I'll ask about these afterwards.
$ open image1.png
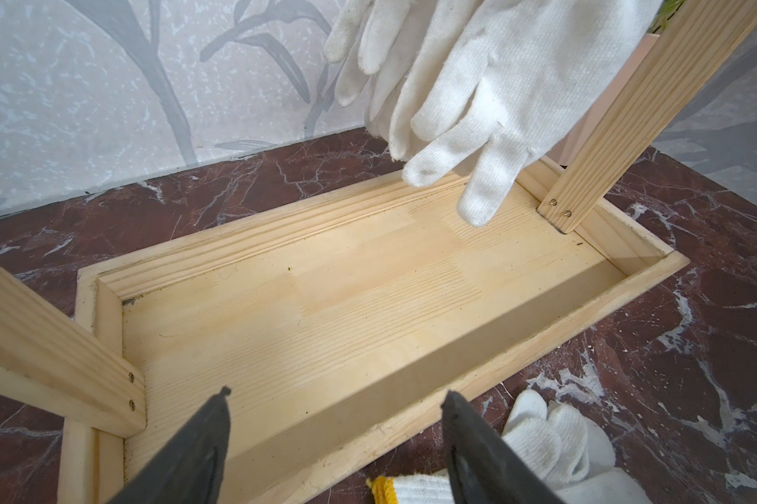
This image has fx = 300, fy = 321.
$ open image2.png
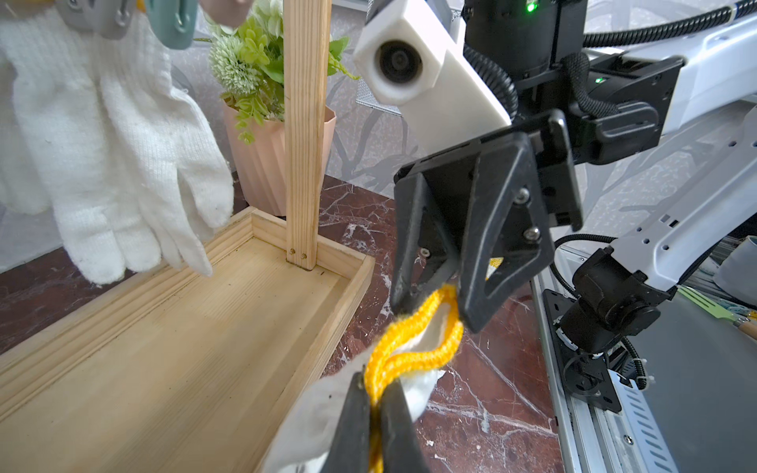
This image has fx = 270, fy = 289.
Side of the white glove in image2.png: left.
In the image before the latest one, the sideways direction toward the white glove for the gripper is right.
